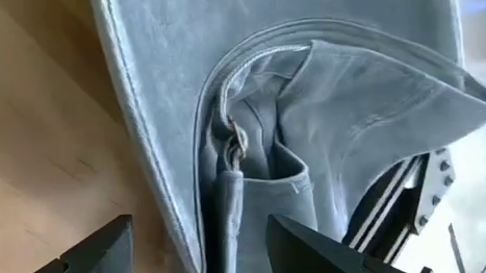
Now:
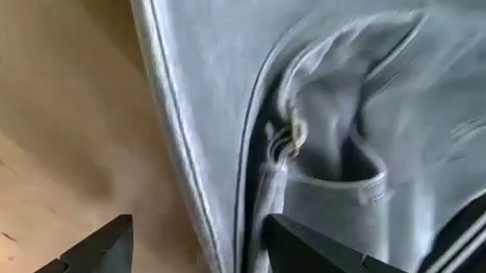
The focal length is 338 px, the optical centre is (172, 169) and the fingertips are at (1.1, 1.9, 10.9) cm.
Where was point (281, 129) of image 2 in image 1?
[228, 138]
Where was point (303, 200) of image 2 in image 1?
[253, 195]
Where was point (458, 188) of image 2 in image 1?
[360, 176]
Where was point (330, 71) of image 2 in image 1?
[251, 92]
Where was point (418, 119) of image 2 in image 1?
[322, 125]
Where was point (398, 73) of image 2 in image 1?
[301, 91]
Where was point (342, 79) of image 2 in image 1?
[261, 98]
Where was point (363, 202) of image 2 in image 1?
[296, 193]
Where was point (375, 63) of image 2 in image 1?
[284, 83]
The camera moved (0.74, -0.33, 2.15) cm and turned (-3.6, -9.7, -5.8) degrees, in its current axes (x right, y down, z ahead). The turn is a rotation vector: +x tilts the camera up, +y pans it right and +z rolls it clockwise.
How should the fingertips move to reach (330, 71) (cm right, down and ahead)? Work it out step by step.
Match in image 1: (251, 92)
Lens distortion: small
Without the rotation = (251, 92) rotated by (3.6, 9.7, 5.8) degrees = (326, 76)
Shift in y = 76 - 71 = 5 px, too small to triangulate
Depth: about 11.2 cm
Right of the camera = (x - centre x) * depth / focal length = (330 - 172) * 11.2 / 338 = 5.2 cm
Down from the camera = (y - centre y) * depth / focal length = (71 - 169) * 11.2 / 338 = -3.2 cm
From the fingertips = (right, down, depth) - fingertips = (5.2, -3.2, 11.2) - (1.1, 1.9, 10.9) = (4.1, -5.1, 0.3) cm
Would the fingertips close on that exact spot? no
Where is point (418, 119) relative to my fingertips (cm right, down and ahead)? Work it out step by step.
Match in image 1: (322, 125)
Lens distortion: small, but the point shifts too little to triangulate reliably
Depth: about 13.0 cm
Right of the camera: about 9.6 cm
Down from the camera: about -2.0 cm
From the fingertips = (right, down, depth) - fingertips = (9.6, -2.0, 13.0) - (1.1, 1.9, 10.9) = (8.5, -3.9, 2.1) cm
Would the fingertips close on that exact spot? no
